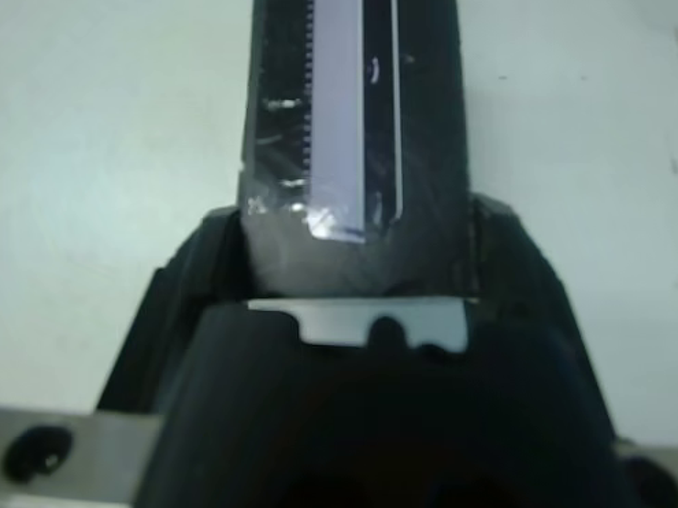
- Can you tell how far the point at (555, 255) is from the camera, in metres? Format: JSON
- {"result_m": 0.167}
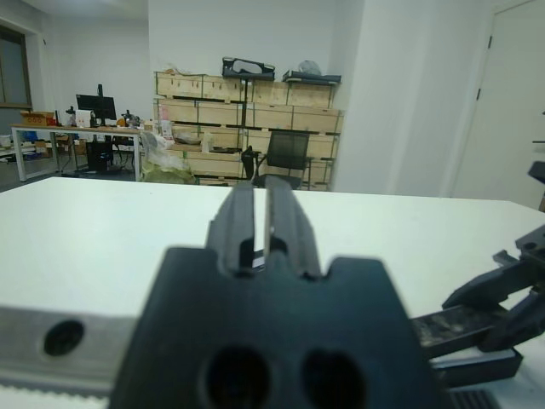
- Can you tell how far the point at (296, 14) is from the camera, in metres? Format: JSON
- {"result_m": 2.965}
